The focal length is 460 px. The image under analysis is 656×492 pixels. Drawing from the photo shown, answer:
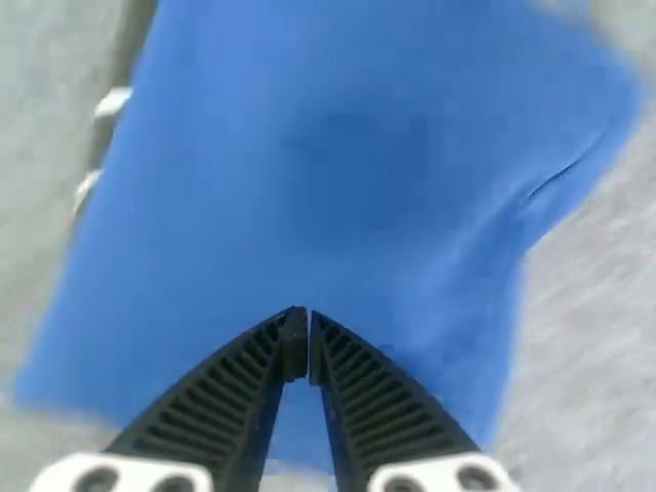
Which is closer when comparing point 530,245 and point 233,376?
point 233,376

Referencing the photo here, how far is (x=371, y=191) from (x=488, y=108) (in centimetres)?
5.4

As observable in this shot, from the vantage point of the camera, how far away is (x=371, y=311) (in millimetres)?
183

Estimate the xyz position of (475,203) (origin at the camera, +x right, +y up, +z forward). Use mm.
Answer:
(53, 17, 180)

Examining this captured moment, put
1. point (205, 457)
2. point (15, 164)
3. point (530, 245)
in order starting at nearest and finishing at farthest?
point (205, 457)
point (15, 164)
point (530, 245)

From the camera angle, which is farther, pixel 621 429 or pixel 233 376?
pixel 621 429

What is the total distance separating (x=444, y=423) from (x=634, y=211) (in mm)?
160

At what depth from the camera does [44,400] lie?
0.184 meters

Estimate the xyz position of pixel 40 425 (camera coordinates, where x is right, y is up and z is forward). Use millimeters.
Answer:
(-120, -73, 187)

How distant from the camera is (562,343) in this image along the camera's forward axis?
8.12 inches

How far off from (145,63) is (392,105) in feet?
0.290

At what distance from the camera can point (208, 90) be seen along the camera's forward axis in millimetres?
163

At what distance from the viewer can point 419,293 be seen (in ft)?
0.607

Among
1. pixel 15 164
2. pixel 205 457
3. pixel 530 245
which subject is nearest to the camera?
pixel 205 457

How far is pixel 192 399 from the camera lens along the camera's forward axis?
94 millimetres

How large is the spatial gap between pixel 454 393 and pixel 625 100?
13.8 centimetres

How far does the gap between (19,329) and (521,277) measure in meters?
0.202

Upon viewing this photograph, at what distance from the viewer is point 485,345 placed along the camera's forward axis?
0.654ft

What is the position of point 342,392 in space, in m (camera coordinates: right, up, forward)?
(0.001, -0.031, 0.099)

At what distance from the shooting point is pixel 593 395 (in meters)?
0.213

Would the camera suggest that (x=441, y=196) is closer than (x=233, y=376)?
No

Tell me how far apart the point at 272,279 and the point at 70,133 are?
8.9cm

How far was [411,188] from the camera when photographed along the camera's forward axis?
176mm
